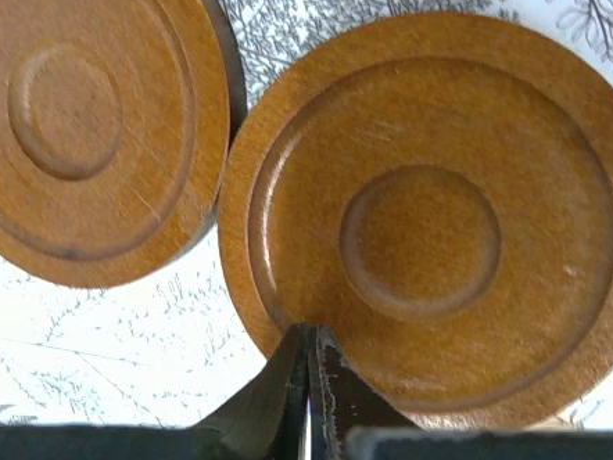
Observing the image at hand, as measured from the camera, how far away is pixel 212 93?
0.143 metres

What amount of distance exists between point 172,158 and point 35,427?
0.125m

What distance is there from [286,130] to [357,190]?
23mm

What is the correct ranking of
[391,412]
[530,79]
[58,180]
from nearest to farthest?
1. [391,412]
2. [530,79]
3. [58,180]

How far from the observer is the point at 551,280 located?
0.129 m

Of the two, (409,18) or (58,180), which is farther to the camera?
(58,180)

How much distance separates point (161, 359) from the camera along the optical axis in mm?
180

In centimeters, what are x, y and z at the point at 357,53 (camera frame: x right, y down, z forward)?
(1.2, -4.1, 13.0)

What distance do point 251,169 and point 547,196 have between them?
0.240 feet

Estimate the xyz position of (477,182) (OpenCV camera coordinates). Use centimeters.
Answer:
(4.1, -1.1, 13.0)

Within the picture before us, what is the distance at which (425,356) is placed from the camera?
142 millimetres

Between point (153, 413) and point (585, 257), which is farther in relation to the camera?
point (153, 413)

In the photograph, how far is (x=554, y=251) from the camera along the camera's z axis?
0.127 meters

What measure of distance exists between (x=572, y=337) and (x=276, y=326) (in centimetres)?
7.6

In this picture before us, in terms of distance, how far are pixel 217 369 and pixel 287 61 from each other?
0.318 ft

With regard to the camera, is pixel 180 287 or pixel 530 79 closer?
pixel 530 79

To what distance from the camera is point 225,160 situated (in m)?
0.147

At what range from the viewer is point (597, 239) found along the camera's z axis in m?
0.123

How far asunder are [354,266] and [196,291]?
0.181 feet

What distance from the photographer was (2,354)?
7.92 inches

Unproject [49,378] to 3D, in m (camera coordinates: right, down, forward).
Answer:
(-0.095, 0.055, 0.197)

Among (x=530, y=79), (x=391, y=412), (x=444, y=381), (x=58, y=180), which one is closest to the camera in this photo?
(x=391, y=412)

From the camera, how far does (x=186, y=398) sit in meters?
0.180
